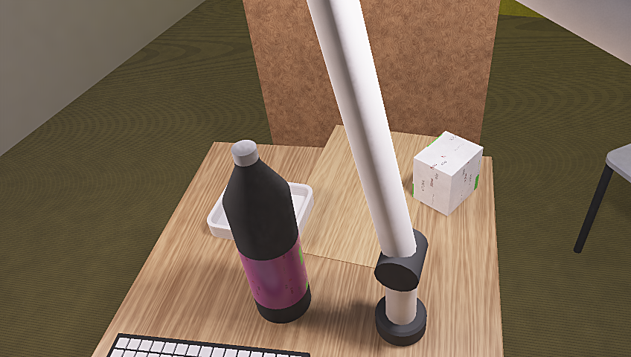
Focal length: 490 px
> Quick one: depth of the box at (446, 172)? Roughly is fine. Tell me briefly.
Around 816 mm.
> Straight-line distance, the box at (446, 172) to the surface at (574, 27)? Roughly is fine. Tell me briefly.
That's roughly 558 mm.
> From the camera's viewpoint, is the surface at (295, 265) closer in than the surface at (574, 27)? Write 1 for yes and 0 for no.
0
